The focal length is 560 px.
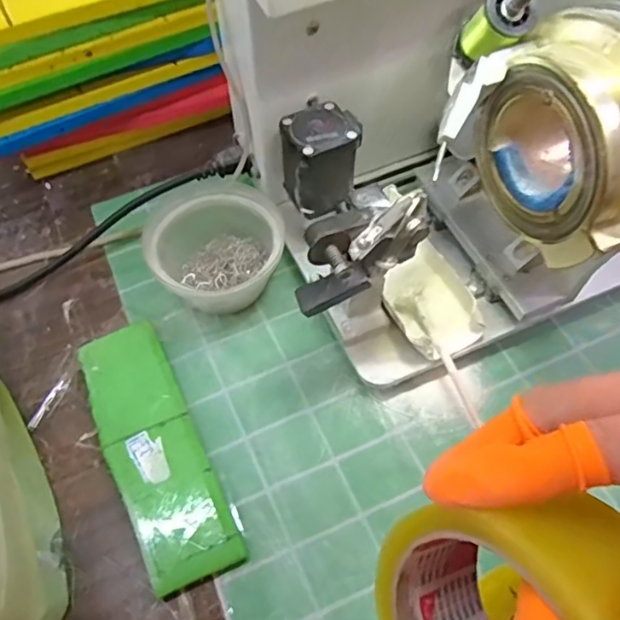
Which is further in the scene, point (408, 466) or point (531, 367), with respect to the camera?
point (531, 367)

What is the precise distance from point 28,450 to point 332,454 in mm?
199

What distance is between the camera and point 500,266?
391 millimetres

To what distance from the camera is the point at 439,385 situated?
1.271 feet

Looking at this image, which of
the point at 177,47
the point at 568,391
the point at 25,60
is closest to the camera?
the point at 568,391

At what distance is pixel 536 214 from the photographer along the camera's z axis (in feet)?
1.017

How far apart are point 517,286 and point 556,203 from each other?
0.099 metres

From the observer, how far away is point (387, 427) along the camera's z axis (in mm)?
370

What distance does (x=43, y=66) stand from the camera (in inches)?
16.35

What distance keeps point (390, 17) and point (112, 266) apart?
0.271 m

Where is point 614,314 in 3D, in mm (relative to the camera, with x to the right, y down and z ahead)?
(223, 4, 419)

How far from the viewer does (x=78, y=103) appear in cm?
45.1

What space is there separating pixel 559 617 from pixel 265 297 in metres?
0.303

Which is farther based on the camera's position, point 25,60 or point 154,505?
point 25,60

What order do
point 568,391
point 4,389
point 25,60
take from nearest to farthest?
1. point 568,391
2. point 4,389
3. point 25,60

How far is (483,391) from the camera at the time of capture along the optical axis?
384 mm

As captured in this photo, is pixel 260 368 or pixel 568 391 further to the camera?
pixel 260 368

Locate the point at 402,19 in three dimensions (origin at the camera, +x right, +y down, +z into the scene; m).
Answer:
(0.059, -0.186, 0.368)

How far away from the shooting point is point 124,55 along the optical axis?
0.441m

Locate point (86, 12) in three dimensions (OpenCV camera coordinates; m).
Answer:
(-0.162, -0.215, 0.406)

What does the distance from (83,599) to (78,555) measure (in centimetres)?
2.5

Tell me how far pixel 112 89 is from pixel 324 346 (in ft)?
0.902

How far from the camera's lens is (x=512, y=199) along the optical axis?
32.3cm
